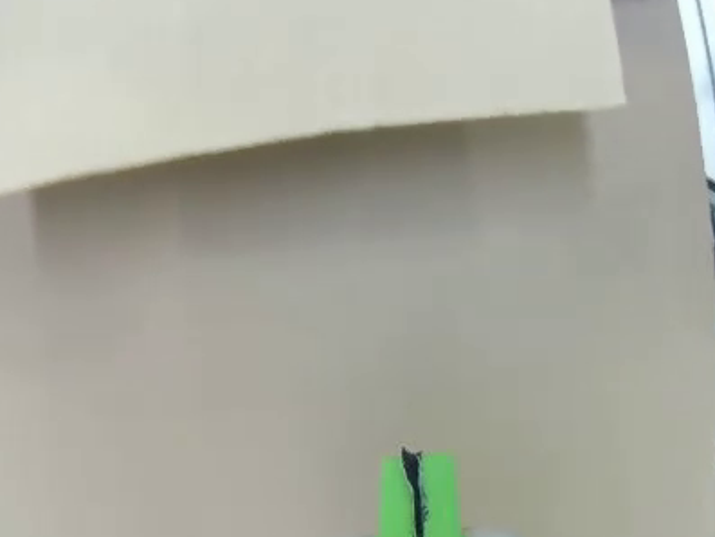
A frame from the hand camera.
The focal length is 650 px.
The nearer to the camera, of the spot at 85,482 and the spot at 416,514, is the spot at 416,514.
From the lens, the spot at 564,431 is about 38 centimetres away.
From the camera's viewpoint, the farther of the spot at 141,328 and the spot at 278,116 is the spot at 141,328.
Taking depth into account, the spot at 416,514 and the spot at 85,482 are 35 centimetres apart.
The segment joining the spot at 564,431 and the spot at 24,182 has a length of 34 centimetres.
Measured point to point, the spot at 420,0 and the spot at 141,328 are 26 centimetres apart.
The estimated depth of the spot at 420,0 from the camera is 28 centimetres.
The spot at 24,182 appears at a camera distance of 30 centimetres.
